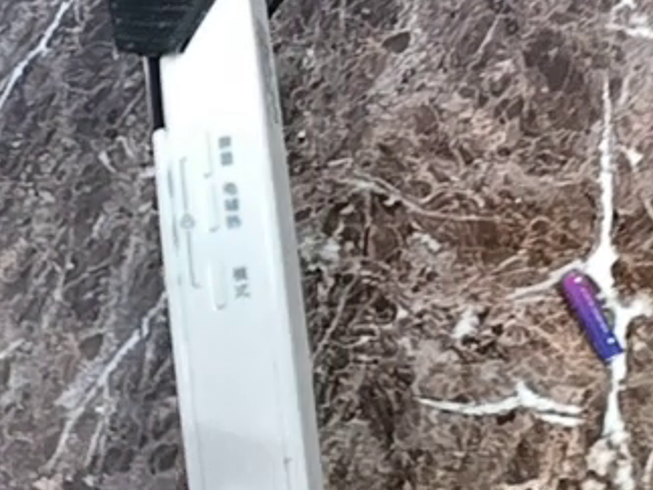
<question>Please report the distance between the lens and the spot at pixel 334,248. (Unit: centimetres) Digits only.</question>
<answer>35.0</answer>
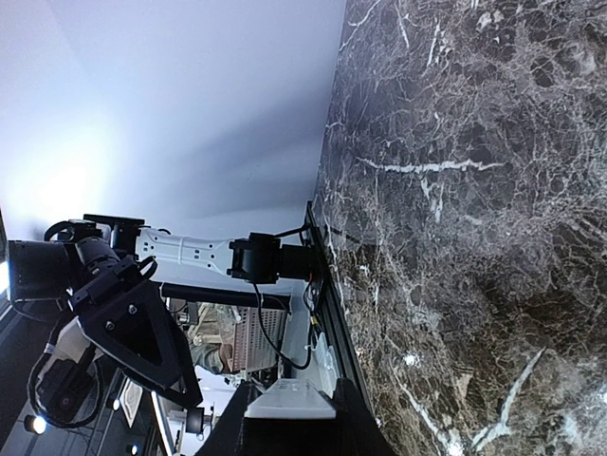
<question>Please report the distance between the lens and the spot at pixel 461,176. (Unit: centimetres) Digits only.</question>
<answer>18.8</answer>
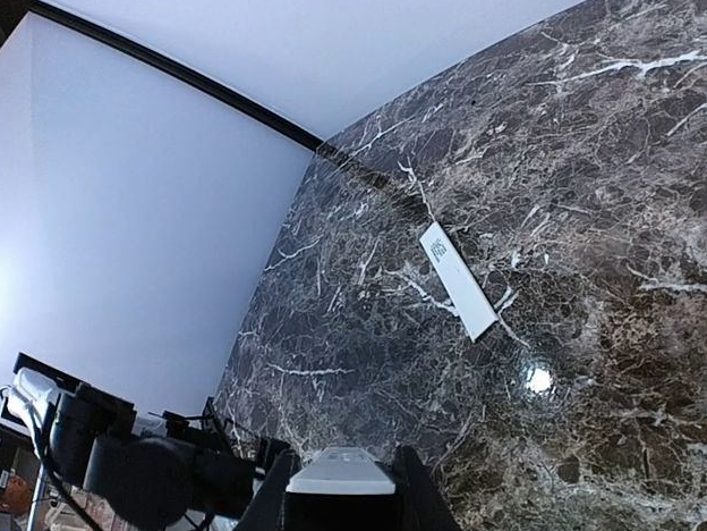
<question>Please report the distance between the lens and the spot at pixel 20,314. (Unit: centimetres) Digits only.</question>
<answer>67.2</answer>
